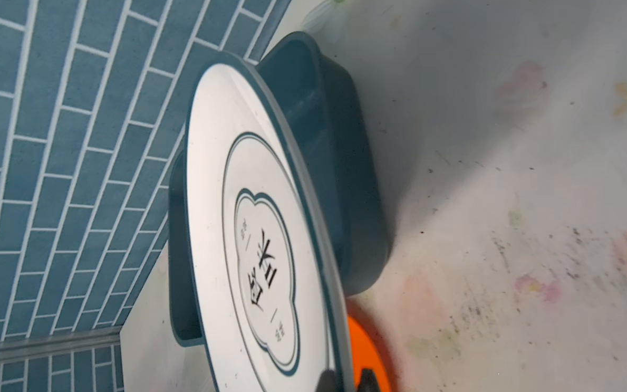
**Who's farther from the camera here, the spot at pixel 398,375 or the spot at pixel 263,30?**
the spot at pixel 263,30

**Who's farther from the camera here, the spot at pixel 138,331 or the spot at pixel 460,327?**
the spot at pixel 138,331

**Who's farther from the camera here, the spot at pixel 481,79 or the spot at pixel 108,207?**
the spot at pixel 108,207

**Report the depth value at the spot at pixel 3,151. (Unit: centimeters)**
around 53.0 cm

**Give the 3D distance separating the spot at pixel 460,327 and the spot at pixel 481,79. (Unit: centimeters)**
around 18.1 cm

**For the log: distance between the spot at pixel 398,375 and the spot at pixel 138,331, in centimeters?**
around 72.2 cm

